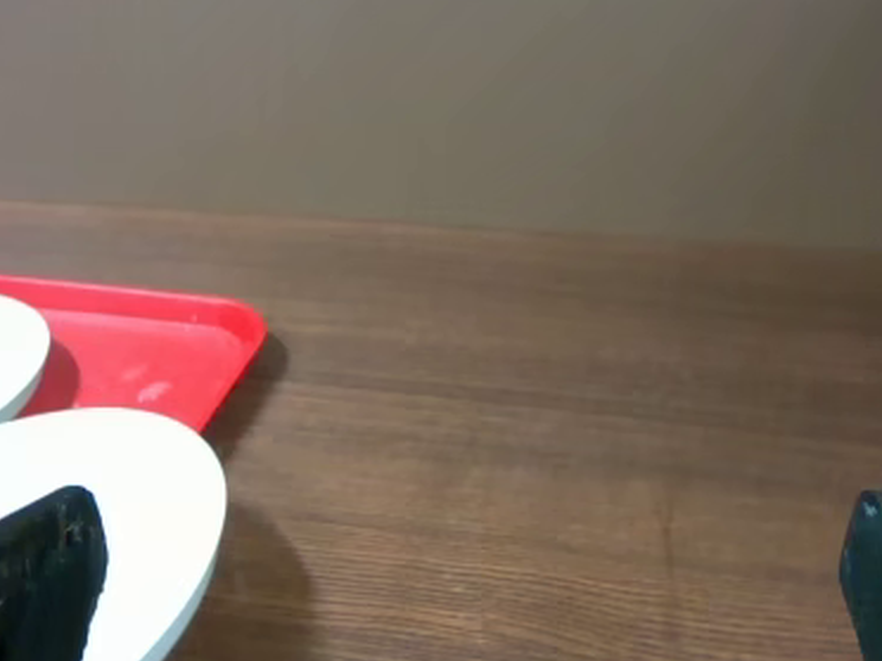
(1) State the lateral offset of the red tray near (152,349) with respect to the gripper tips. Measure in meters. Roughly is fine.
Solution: For the red tray near (152,349): 0.19 meters left.
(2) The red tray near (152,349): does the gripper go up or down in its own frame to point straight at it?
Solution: Go down.
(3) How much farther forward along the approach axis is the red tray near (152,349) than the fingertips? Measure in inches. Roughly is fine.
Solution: About 12 inches.
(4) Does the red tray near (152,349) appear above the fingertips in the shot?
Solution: Yes.
